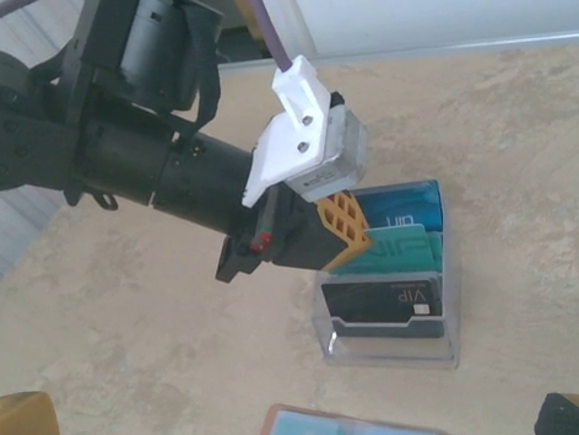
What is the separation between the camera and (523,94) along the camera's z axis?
1.666 feet

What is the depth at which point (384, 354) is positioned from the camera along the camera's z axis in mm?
377

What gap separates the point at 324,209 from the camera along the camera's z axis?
31.9cm

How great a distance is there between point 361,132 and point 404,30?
0.534m

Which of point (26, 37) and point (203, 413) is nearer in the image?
point (203, 413)

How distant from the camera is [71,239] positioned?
2.260 ft

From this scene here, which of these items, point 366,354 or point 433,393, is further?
point 366,354

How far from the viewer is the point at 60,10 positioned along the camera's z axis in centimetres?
79.1

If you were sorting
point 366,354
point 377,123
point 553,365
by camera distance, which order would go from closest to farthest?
point 553,365 < point 366,354 < point 377,123

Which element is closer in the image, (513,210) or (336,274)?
(336,274)

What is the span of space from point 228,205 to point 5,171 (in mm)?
122

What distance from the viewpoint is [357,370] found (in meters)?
0.380

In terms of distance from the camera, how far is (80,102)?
0.842 ft

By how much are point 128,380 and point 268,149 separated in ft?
1.022

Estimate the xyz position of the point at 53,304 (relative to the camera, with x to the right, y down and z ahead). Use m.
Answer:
(-0.298, 0.110, 0.605)

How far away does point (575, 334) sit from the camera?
13.01 inches

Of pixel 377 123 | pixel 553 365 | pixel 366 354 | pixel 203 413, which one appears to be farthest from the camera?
pixel 377 123

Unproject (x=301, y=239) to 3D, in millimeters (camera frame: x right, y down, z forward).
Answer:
(8, 14, 316)

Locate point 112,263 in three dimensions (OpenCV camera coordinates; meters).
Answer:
(-0.224, 0.059, 0.610)

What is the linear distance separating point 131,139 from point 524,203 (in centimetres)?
32.8

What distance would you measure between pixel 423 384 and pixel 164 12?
0.298m

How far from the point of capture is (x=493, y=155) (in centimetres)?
46.9

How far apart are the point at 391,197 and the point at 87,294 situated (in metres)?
0.403
